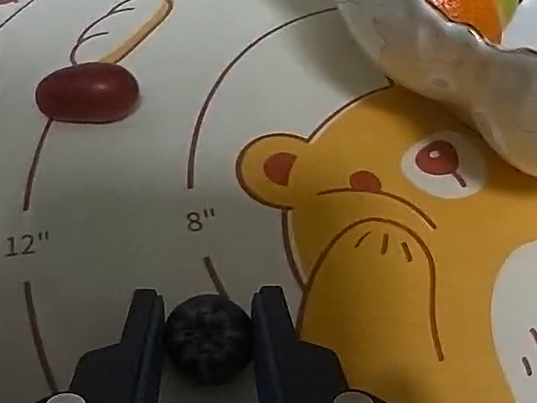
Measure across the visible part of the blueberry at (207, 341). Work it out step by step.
Physical size ≈ 2.1 cm
Edges: (207, 293), (207, 386)
Size in the image = 386 − 293 = 93 px
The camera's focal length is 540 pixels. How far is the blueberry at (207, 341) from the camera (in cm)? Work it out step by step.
Distance = focal length × physical size / size in the image = 540 × 2.1 / 93 = 12.2 cm
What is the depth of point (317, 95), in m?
0.187
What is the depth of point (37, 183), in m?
0.160
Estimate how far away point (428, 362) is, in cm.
12.4
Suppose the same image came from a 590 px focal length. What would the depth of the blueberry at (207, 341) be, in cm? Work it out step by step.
Distance = focal length × physical size / size in the image = 590 × 2.1 / 93 = 13.3 cm
